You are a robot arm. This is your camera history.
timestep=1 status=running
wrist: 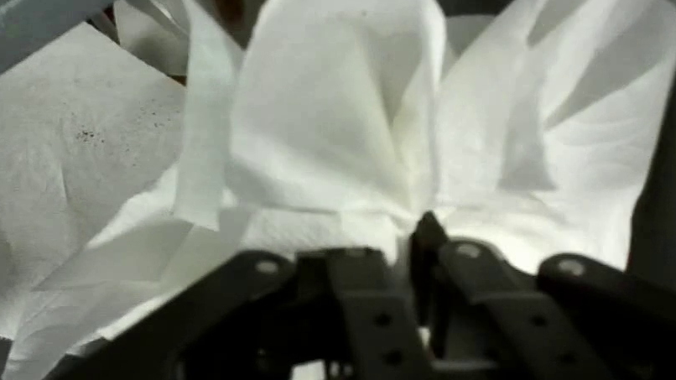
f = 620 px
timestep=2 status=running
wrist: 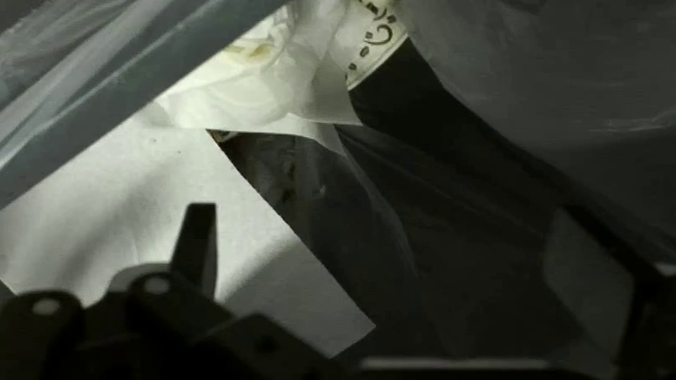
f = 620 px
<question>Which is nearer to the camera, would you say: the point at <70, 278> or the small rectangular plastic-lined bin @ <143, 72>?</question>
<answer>the small rectangular plastic-lined bin @ <143, 72></answer>
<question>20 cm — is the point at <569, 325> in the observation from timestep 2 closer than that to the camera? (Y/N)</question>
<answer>N</answer>
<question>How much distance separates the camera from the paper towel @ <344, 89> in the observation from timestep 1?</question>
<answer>about 14.1 cm</answer>
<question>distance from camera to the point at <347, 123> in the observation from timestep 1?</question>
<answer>about 14.3 cm</answer>
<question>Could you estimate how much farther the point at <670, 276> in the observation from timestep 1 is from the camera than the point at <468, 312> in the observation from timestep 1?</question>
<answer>about 17.6 cm</answer>
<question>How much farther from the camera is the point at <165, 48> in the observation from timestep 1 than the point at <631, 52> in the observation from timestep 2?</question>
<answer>4.4 cm</answer>
